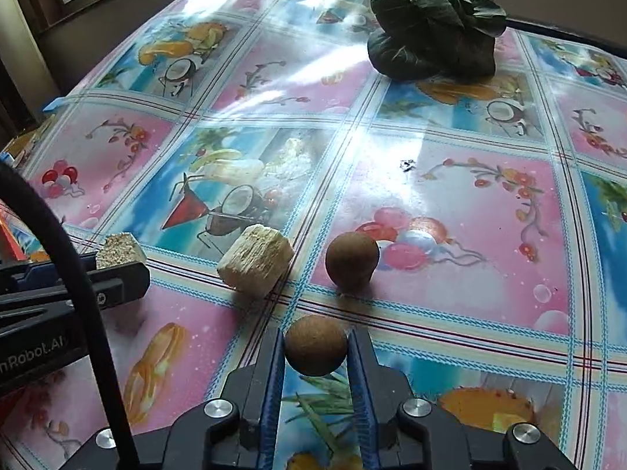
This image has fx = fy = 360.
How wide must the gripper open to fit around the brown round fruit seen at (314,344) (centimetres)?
2.1 centimetres, roughly.
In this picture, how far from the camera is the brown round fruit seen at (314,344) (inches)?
About 4.4 inches from the camera.
